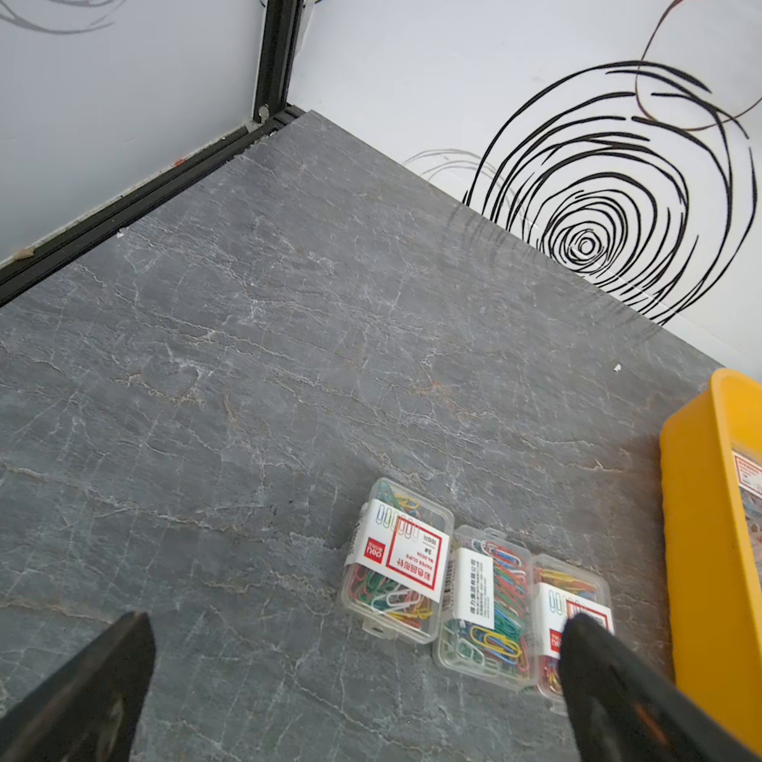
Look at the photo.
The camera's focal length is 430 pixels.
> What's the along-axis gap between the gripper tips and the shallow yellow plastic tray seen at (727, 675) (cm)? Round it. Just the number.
7
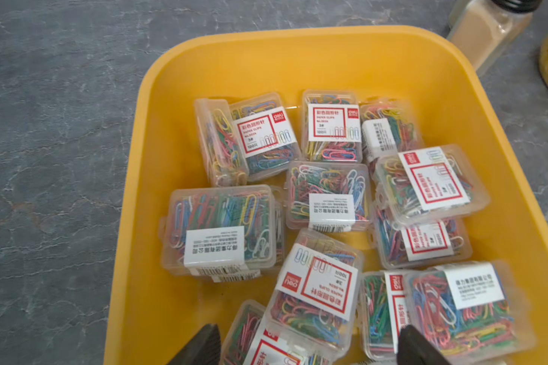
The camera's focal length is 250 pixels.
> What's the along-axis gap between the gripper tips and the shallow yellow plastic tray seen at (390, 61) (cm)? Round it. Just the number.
19
